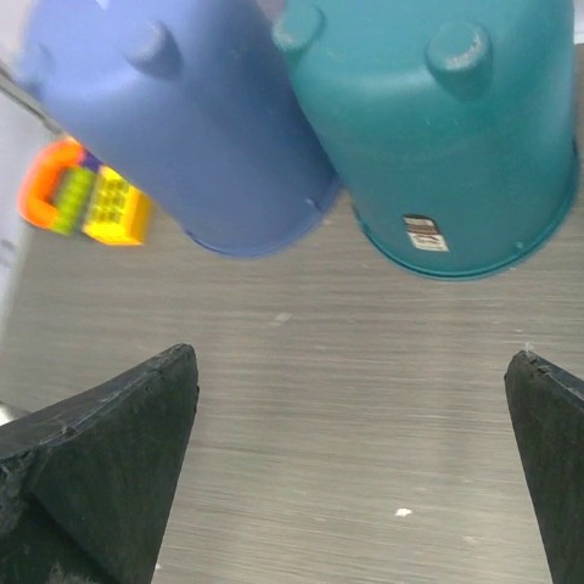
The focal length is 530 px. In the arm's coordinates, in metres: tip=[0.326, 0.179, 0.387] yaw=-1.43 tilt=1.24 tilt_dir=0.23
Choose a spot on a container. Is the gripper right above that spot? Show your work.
Container: at (433, 78)
Going straight down, the gripper lands at: (465, 452)
Gap right in the image ≈ 0.019 m, ignoring height (the point only appears left of the landing spot because of the viewpoint)
Gap up in the image ≈ 0.197 m
Image right, in the arm's axes = (cos(yaw), sin(yaw)) = (cos(-1.43), sin(-1.43)) = (0.140, -0.990)
Image up, in the arm's axes = (-sin(yaw), cos(yaw)) = (0.990, 0.140)
Move = gap right * image right + gap up * image up = 0.019 * (0.140, -0.990) + 0.197 * (0.990, 0.140) = (0.198, 0.009) m
Target = tip + move = (0.326, 0.179) + (0.198, 0.009) = (0.524, 0.188) m
Length of the move = sqrt(0.198^2 + 0.009^2) = 0.198 m
Lined up (within 0.02 m)? 0.198 >= 0.02, so no
